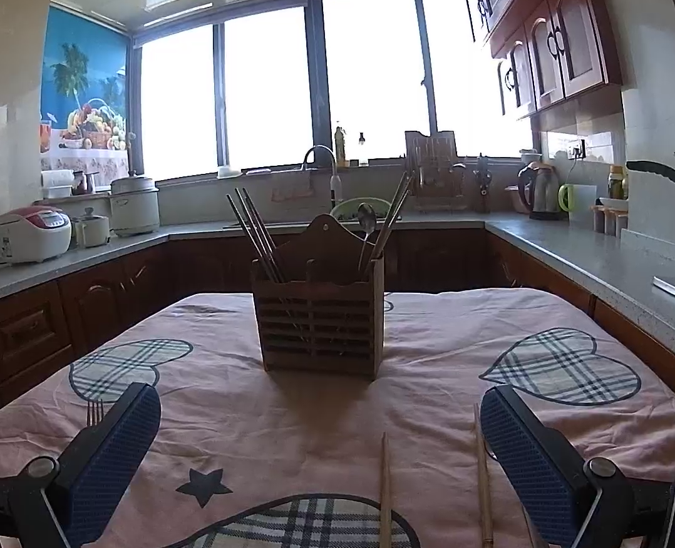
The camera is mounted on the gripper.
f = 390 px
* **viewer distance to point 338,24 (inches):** 75.2
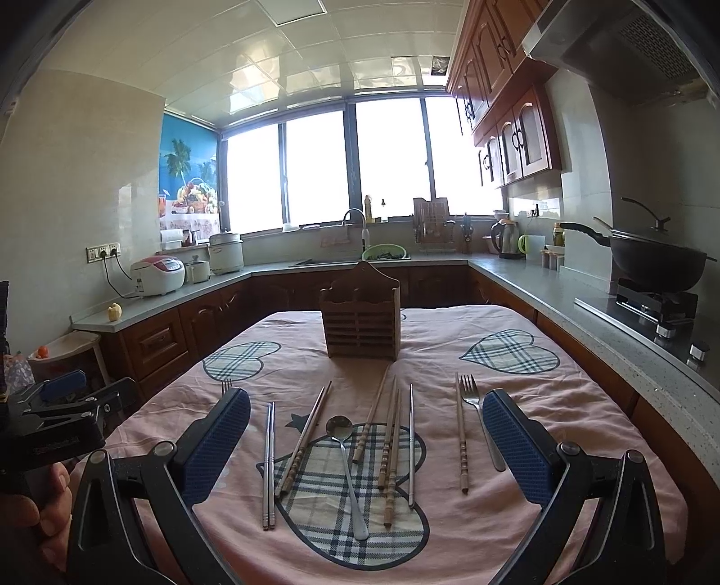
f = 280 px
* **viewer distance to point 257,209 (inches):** 88.4
